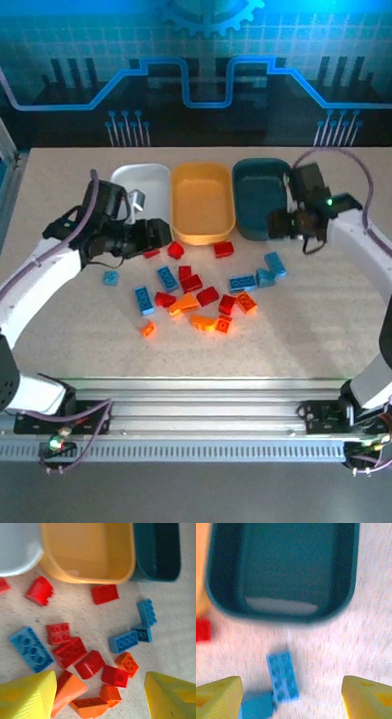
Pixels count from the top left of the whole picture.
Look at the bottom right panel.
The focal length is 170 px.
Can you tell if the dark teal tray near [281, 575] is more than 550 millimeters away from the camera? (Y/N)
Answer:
N
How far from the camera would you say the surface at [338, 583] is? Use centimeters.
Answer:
That's 21.5 centimeters.
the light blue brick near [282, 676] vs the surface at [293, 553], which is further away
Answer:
The surface at [293, 553] lies farther out.
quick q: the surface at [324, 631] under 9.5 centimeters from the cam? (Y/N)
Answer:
N
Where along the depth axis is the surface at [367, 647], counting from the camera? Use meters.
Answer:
Estimated at 0.233 meters.
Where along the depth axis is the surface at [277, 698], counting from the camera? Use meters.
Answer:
Looks like 0.208 meters.
